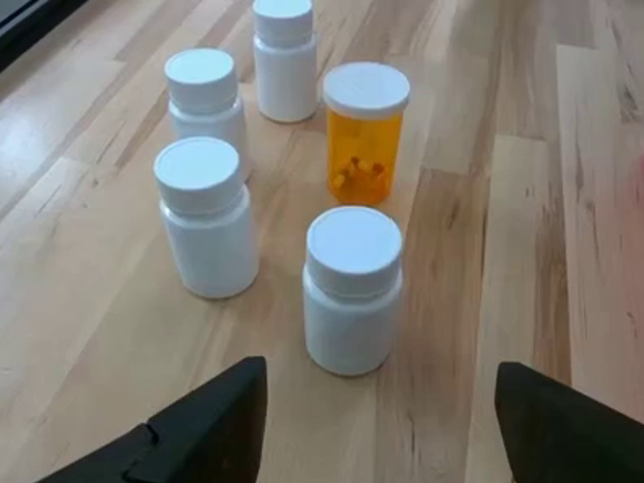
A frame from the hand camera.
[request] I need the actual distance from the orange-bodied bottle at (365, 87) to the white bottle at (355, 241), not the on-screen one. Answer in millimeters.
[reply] approx 113 mm
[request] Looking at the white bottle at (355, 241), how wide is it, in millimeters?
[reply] 37 mm or so.
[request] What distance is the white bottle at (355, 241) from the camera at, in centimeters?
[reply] Depth: 19.4 cm.
